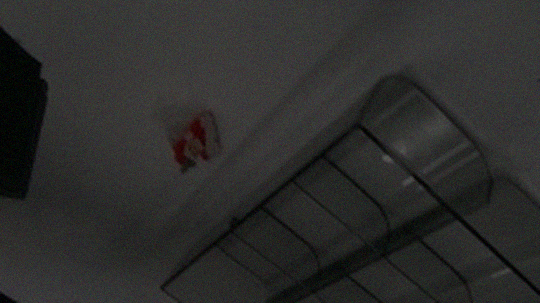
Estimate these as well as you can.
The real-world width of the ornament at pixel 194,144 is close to 23 mm.
